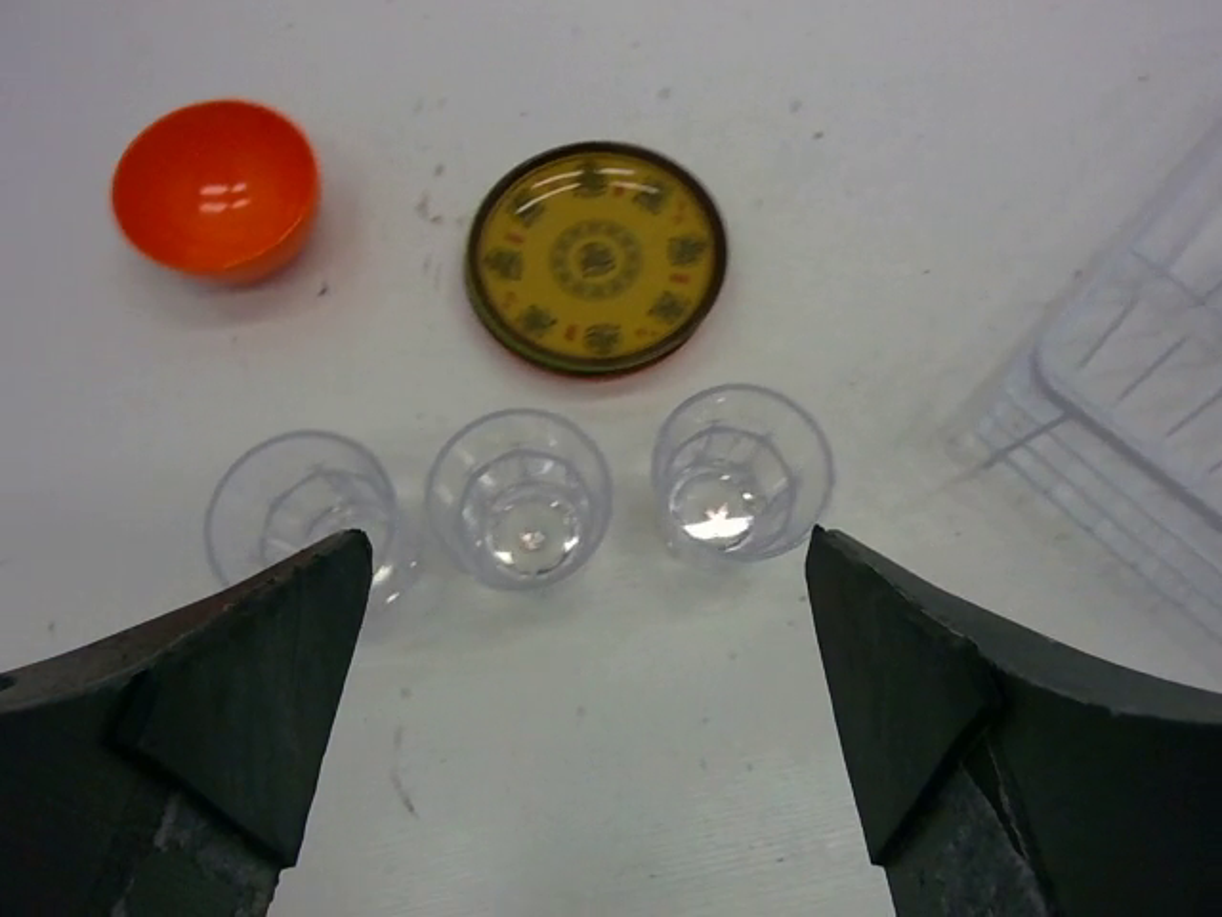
I need the actual distance from the small orange bowl located at 214,190 to the yellow patterned plate located at 596,247, not the on-screen one. [m] Just the number.

0.230

Quick one: is the yellow patterned plate under 0.08 m wide?

No.

